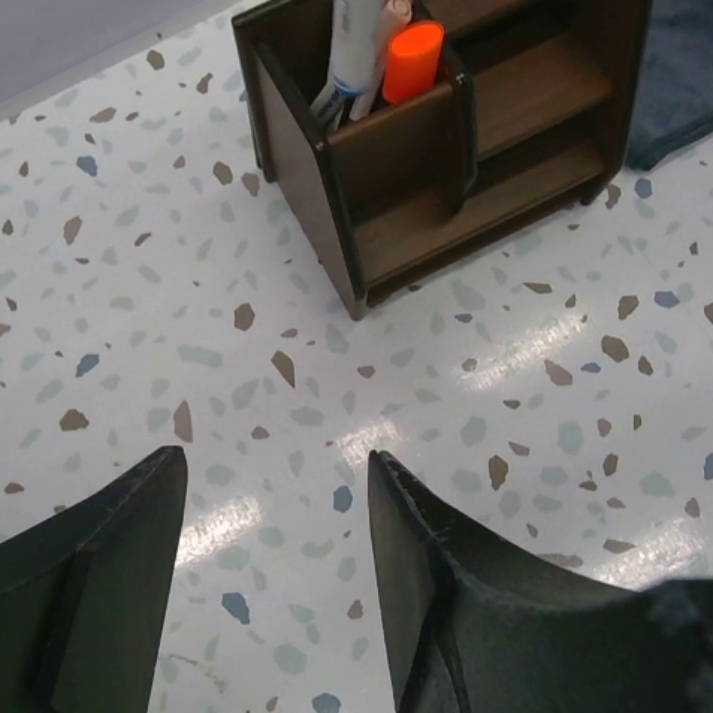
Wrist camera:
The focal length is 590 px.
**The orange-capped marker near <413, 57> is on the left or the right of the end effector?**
right

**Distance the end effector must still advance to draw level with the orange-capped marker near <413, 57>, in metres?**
around 0.197 m

